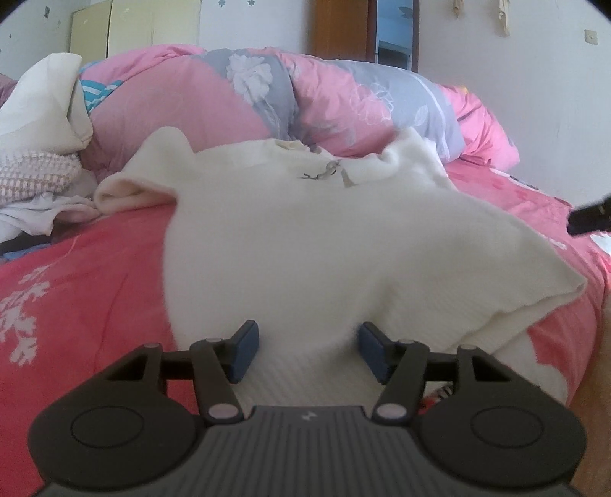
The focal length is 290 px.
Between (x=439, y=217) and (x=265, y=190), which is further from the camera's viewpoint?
(x=265, y=190)

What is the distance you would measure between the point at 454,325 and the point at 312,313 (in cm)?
8.7

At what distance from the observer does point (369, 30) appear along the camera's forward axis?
87.24 inches

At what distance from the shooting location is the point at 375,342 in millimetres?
117

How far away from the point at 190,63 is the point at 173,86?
83 millimetres

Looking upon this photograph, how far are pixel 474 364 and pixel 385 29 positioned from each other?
134.23 inches

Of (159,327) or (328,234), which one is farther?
(328,234)

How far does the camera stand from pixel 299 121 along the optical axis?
0.585 meters

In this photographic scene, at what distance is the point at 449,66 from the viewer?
1528 mm

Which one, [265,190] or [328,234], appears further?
[265,190]

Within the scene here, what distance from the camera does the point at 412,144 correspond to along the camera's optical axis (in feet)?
1.761

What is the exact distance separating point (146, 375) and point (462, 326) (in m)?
0.165

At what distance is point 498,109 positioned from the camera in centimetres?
131.3

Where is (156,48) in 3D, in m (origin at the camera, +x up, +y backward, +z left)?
(0.453, -0.413, 0.320)

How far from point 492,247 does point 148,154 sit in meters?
0.468

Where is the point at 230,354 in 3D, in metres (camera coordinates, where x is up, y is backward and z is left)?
(-0.034, -0.097, 0.027)

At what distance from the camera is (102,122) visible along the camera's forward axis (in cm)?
35.1

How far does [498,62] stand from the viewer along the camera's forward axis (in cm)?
115.9

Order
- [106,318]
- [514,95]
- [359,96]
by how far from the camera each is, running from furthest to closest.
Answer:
1. [514,95]
2. [359,96]
3. [106,318]

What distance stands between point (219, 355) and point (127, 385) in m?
0.038

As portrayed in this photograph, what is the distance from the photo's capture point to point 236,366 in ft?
0.314

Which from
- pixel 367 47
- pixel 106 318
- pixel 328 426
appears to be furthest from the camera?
pixel 367 47

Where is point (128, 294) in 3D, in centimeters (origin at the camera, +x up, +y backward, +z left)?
(-2.6, -18.9, 13.9)
